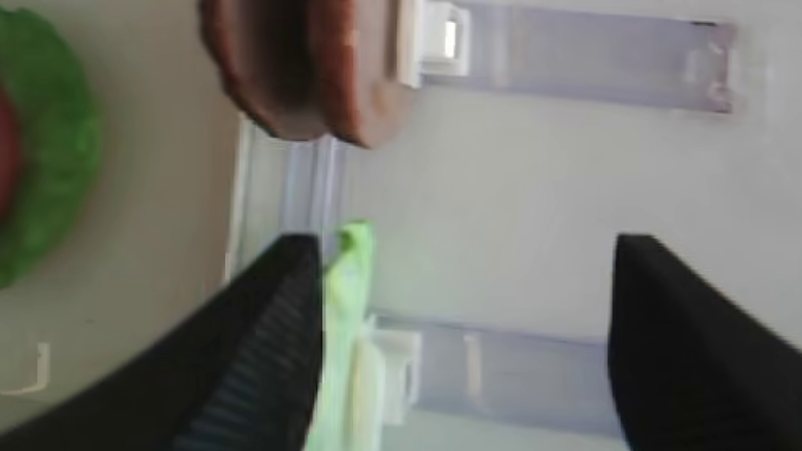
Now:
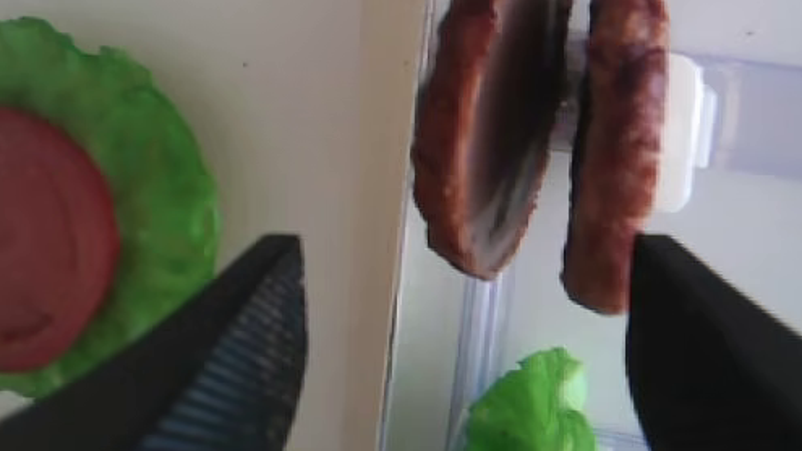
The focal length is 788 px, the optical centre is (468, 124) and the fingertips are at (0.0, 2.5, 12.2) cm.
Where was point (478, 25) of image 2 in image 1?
out of view
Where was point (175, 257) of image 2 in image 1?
[64, 168]
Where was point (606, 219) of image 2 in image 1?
[324, 37]
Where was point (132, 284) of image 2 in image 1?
[30, 196]
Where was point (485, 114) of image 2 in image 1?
out of view
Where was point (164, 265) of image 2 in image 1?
[54, 176]
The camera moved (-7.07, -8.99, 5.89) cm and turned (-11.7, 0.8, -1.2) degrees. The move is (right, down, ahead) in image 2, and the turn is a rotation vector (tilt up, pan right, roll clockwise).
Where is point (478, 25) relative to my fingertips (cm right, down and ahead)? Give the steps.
In image 1: out of view, so can't triangulate
Depth ≈ 15.9 cm
Right of the camera = (x − centre x) × depth / focal length = (478 − 468) × 15.9 / 788 = 0.2 cm
Down from the camera = (y − centre y) × depth / focal length = (25 − 124) × 15.9 / 788 = -2.0 cm
From the fingertips = (right, down, depth) − fingertips = (0.2, -2.0, 15.9) − (0.0, 2.5, 12.2) = (0.2, -4.5, 3.7) cm
Would the fingertips close on that exact spot? no
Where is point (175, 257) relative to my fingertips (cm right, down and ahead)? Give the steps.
In image 1: (64, 168)
Lens distortion: small
Corrected for the turn = (64, 168) rotated by (11.7, -0.8, 1.2) degrees = (46, -3)
Parallax in y = -3 − 257 = -260 px
Pixels from centre = -3 − 124 = -127 px
Depth = (focal length × move down − pixels from centre × move ahead) / parallax = (788 × (-8.99) − (-127) × 5.89) / (-260) = (-7084.12 − (-748.03)) / (-260) = -6336.09 / (-260) = 24.4 cm
Right of the camera = (x − centre x) × depth / focal length = (175 − 468) × 24.4 / 788 = -9.1 cm
Down from the camera = (y − centre y) × depth / focal length = (257 − 124) × 24.4 / 788 = 4.1 cm
From the fingertips = (right, down, depth) − fingertips = (-9.1, 4.1, 24.4) − (0.0, 2.5, 12.2) = (-9.1, 1.6, 12.2) cm
Would the fingertips close on that exact spot? no
